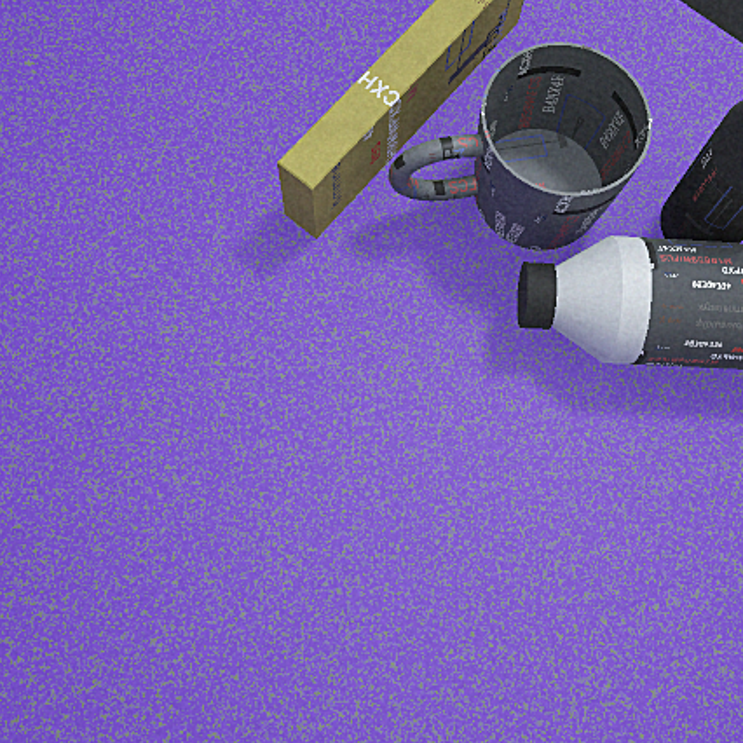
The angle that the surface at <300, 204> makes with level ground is 90°.
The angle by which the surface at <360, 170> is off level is 90°.
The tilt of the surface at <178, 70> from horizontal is 0°.
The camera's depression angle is 74°.
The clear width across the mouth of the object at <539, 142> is 7 cm.
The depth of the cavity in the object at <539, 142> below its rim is 7 cm.
